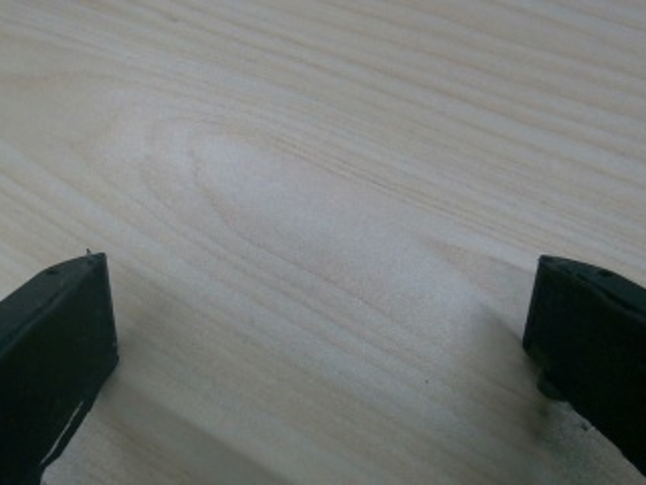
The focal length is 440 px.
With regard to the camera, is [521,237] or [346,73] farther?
[346,73]

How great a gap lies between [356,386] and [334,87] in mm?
88

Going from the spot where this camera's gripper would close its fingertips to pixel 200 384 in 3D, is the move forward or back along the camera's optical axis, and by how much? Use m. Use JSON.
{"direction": "back", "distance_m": 0.022}

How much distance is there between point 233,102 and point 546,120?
3.63 inches

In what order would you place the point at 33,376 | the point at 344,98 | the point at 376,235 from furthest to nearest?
the point at 344,98, the point at 376,235, the point at 33,376

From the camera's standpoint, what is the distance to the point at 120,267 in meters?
0.101

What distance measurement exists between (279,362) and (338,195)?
0.152ft

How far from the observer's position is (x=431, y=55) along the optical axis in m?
0.145

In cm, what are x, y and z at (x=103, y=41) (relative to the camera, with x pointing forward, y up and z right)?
(13.7, 6.6, -7.2)

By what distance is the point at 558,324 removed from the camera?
8.2cm

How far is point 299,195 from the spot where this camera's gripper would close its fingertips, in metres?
0.022

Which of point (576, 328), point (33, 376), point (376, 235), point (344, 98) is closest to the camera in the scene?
point (33, 376)

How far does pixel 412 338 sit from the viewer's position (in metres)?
0.100

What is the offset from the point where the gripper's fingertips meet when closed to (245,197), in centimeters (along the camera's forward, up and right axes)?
(0.1, 2.0, -1.8)

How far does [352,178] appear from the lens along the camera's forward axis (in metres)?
0.119

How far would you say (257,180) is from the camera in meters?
0.116

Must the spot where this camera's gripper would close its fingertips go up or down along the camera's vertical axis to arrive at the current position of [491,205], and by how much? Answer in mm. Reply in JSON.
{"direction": "up", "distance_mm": 18}

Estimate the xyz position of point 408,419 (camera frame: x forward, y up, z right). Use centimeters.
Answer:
(9.2, -3.6, 1.7)

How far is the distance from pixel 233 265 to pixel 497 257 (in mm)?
65

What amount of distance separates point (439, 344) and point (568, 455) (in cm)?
3.2

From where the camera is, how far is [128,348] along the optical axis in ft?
0.304

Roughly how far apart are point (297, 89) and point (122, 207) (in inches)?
2.46

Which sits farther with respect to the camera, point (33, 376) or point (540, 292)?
point (540, 292)

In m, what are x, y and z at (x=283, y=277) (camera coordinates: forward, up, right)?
(0.104, -0.008, -0.010)

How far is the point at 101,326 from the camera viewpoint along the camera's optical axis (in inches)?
2.90

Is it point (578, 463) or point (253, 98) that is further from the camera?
point (253, 98)

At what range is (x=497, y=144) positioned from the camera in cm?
12.9
